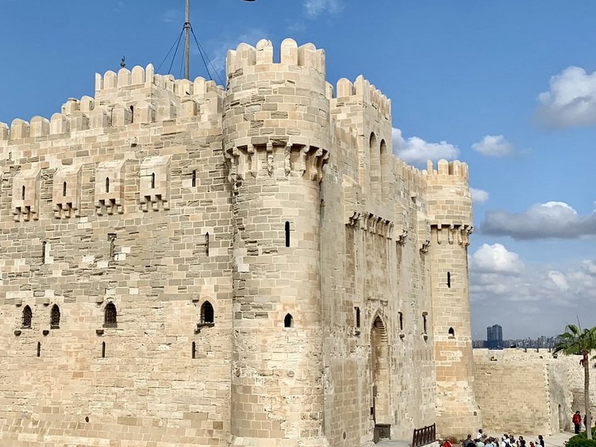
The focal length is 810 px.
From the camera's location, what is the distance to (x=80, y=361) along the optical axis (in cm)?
2403

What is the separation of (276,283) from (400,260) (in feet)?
37.2

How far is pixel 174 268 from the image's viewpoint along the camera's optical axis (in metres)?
23.2

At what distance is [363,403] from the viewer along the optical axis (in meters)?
26.6

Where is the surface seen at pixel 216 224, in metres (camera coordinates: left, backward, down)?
(2.32, -22.81, 0.02)

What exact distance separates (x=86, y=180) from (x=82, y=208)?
87 centimetres

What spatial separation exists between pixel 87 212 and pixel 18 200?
257 centimetres

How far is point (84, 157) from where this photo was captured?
25.1 meters

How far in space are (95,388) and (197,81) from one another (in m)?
11.5

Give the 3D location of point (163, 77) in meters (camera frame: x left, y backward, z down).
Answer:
(5.06, -30.17, -5.50)

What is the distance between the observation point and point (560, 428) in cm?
3990

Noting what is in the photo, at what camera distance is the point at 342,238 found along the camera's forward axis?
2564cm

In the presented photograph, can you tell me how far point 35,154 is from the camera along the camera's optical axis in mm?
25792

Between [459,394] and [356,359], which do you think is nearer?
[356,359]

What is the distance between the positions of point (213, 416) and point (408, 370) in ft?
36.0

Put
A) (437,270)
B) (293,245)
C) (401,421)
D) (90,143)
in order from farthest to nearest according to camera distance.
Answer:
1. (437,270)
2. (401,421)
3. (90,143)
4. (293,245)

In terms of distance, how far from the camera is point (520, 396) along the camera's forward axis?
37518 millimetres

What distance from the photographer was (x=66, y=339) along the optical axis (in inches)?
959

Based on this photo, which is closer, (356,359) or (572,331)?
(356,359)

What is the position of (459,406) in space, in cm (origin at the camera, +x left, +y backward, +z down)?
(-654, -3438, 747)

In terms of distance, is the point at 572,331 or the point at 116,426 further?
the point at 572,331

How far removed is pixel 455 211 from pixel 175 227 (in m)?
15.6

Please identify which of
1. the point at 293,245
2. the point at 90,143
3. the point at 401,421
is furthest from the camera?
the point at 401,421
